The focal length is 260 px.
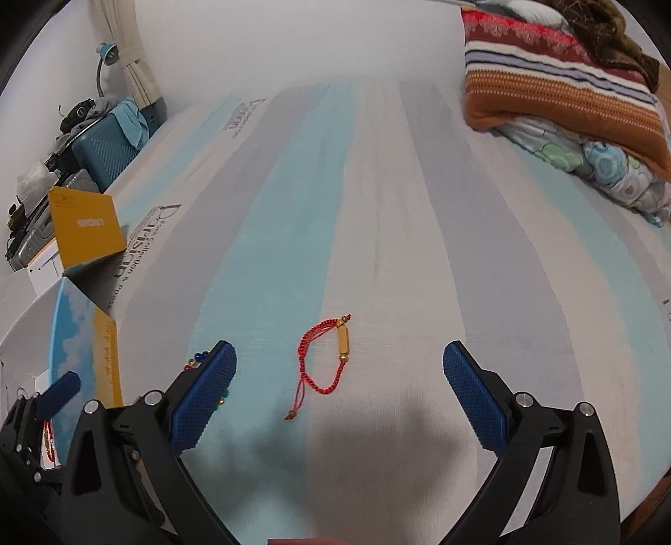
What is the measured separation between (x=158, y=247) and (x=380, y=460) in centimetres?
44.3

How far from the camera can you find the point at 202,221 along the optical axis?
1.284ft

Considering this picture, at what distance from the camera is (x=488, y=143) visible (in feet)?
1.702

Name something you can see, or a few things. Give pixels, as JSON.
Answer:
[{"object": "red cord bracelet", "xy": [325, 363]}]

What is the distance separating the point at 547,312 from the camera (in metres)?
0.235

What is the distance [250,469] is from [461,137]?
735 mm

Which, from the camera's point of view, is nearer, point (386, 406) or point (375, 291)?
point (386, 406)

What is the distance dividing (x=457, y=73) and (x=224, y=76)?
3.088ft

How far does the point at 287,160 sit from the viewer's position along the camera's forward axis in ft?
1.610

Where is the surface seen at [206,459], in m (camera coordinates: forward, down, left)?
(0.172, 0.175, 0.128)

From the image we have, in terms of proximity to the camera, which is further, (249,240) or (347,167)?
(347,167)

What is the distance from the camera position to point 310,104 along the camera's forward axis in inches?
26.87

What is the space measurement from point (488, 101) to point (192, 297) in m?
0.758

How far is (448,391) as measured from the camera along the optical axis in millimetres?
201

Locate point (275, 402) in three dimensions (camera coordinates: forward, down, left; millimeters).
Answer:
(207, 116, 60)

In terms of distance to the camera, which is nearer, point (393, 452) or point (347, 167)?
point (393, 452)

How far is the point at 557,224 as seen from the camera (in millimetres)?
329

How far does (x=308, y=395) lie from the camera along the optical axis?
0.210 metres
